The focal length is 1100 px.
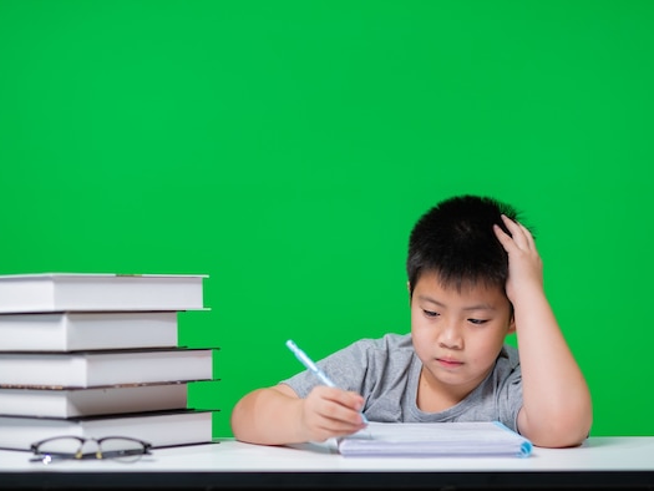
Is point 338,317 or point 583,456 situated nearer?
point 583,456

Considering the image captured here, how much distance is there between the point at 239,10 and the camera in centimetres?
279

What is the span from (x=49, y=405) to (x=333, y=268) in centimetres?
137

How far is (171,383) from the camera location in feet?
5.11

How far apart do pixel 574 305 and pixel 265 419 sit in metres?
1.34

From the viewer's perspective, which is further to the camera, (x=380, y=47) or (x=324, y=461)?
(x=380, y=47)

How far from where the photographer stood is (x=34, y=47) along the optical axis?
2803mm

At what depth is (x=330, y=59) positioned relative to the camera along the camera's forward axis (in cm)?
280

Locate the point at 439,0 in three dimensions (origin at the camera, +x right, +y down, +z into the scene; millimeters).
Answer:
(287, -626, 2803)

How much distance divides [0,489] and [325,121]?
5.67ft

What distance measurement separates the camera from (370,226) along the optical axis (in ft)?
9.14

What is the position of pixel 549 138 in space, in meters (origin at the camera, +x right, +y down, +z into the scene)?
(0.57, -0.27, 2.79)

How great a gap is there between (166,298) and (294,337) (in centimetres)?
123

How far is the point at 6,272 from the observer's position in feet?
9.04

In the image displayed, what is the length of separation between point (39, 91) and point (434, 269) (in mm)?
1417

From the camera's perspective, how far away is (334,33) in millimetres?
2803

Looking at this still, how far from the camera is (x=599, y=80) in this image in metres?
2.80

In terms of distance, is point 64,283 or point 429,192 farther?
point 429,192

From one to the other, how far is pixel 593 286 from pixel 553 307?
0.12m

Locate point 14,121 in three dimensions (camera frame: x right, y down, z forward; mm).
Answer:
(-797, -316, 2799)

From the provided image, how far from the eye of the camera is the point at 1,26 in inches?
111
